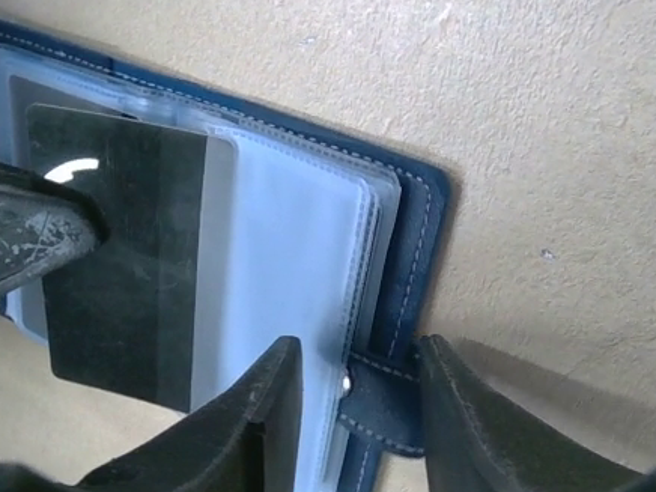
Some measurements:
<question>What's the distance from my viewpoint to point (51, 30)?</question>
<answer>193 mm</answer>
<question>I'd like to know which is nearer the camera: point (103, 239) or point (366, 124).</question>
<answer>point (366, 124)</answer>
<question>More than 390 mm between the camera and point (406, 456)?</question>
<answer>no</answer>
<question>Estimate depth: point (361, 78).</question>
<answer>146 mm</answer>
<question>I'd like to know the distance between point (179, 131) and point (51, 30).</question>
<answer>60 mm</answer>
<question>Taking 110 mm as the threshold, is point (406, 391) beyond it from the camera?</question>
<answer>yes</answer>
